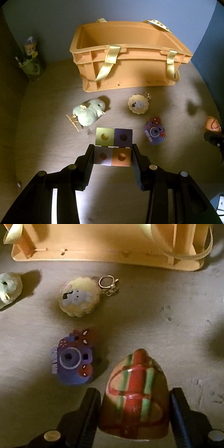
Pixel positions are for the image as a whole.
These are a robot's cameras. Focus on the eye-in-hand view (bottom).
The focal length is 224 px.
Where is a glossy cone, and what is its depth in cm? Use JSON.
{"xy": [135, 398], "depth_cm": 9.9}
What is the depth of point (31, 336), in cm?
26.2
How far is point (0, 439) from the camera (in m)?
0.214
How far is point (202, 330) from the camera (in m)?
0.248
